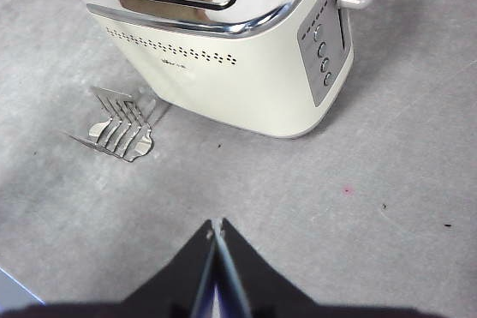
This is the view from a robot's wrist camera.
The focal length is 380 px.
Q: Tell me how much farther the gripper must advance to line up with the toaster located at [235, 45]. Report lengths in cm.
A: 21.4 centimeters
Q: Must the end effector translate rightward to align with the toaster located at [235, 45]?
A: Yes
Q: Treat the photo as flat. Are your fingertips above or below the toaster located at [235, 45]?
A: Below
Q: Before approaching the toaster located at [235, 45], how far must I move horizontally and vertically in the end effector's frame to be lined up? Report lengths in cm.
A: 1.5 centimeters to the right, 4.2 centimeters up
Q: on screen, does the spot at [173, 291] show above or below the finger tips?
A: Below
